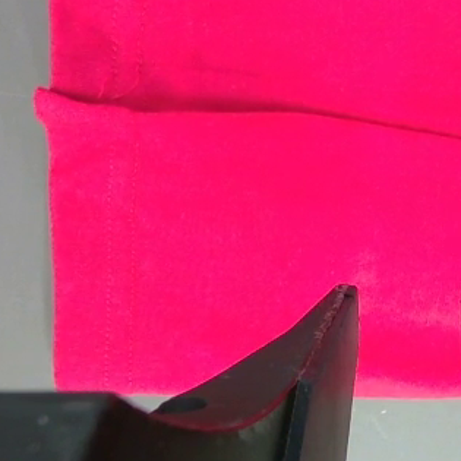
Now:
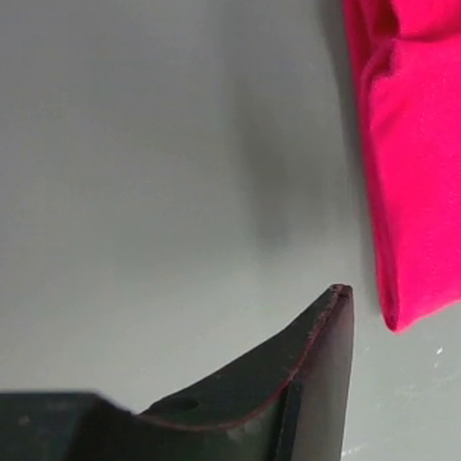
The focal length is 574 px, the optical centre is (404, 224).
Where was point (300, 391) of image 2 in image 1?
on the gripper
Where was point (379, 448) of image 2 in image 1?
out of view
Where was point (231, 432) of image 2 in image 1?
on the gripper
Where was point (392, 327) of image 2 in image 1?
out of view
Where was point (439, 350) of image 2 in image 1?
out of view
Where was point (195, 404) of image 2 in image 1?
on the gripper
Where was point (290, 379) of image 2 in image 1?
on the gripper
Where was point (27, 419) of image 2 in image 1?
on the gripper
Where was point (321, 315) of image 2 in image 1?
on the gripper
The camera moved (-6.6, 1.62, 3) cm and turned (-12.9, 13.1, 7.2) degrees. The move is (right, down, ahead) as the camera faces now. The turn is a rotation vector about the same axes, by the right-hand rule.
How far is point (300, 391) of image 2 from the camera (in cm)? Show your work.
Same point in image 1: it moves with the camera, so can't triangulate
Depth by eye ≈ 8.1 cm
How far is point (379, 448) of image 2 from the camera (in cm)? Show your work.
Same point in image 1: out of view, so can't triangulate
Depth by eye ≈ 22.5 cm
